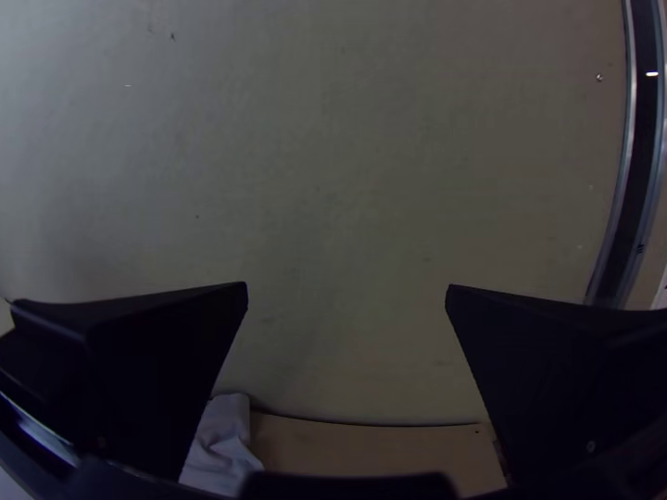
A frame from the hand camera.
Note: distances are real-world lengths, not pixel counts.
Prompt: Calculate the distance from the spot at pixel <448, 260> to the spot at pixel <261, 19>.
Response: 376 mm.

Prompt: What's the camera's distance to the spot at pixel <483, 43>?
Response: 285 mm.

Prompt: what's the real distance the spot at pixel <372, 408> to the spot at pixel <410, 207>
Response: 334 mm.

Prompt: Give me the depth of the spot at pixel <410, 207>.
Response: 363 mm.

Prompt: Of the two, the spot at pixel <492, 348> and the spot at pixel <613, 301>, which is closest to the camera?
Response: The spot at pixel <492, 348>.

